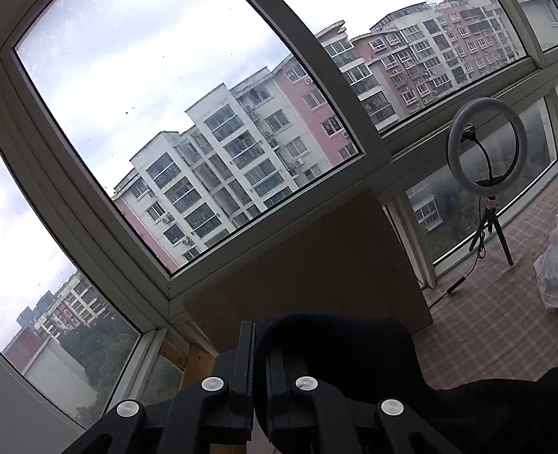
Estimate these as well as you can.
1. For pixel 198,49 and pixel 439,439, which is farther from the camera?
pixel 198,49
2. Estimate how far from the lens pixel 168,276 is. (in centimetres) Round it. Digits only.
70
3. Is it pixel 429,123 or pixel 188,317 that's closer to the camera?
pixel 429,123
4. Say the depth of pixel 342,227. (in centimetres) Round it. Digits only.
59
